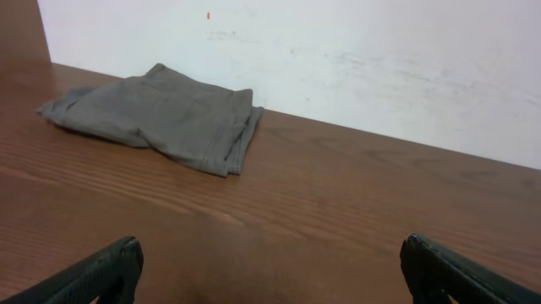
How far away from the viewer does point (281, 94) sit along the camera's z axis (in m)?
0.57

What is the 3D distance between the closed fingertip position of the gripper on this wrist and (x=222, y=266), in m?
0.20

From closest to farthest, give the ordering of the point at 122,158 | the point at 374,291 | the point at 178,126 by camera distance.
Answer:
the point at 374,291
the point at 122,158
the point at 178,126

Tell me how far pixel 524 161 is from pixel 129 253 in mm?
815

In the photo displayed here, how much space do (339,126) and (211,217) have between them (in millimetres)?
381

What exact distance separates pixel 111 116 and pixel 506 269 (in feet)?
1.85

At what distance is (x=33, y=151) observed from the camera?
347mm

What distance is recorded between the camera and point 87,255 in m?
0.25

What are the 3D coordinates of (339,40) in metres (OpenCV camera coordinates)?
(0.125, -0.211, 0.513)

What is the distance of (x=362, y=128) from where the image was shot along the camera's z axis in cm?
60.3

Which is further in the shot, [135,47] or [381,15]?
[135,47]

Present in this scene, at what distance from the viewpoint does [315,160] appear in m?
0.47

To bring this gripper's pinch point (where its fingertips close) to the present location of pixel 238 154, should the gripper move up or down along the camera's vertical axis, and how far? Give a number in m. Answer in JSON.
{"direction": "up", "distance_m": 0.031}

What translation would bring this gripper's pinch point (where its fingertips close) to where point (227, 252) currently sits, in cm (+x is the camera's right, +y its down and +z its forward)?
(-4.5, 7.0, 18.8)

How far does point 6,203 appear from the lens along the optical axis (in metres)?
0.28

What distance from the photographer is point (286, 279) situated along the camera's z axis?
0.891 feet

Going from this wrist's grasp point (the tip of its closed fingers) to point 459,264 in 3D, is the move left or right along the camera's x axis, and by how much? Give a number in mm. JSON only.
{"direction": "right", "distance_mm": 50}

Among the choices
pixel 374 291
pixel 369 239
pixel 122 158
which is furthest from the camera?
pixel 122 158

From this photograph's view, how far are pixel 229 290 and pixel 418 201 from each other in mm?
326

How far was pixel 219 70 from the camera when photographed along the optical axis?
1.830ft

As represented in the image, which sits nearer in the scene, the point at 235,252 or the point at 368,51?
the point at 235,252

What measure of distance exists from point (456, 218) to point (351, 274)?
0.767ft

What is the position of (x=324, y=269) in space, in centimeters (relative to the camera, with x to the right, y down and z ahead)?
(5.5, 12.4, 29.0)

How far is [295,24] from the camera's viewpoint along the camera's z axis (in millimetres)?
505

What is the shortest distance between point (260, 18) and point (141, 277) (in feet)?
1.49

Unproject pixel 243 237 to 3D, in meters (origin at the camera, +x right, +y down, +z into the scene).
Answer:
(-0.033, 0.094, 0.304)

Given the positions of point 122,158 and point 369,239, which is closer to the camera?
point 369,239
